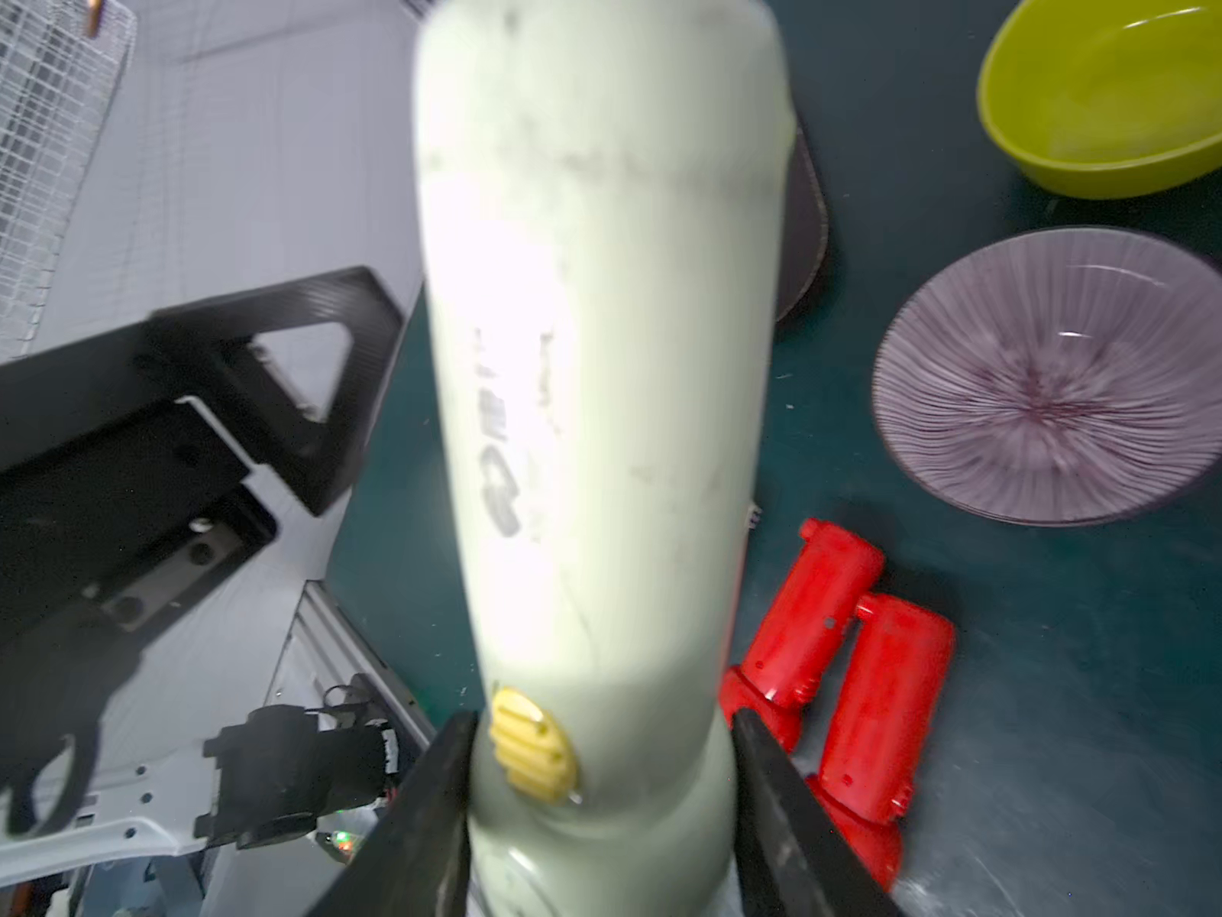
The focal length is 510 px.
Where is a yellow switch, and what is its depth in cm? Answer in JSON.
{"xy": [533, 753], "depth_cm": 7.0}
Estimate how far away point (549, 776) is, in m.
0.070
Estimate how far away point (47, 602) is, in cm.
9.7
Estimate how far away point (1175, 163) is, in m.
0.199
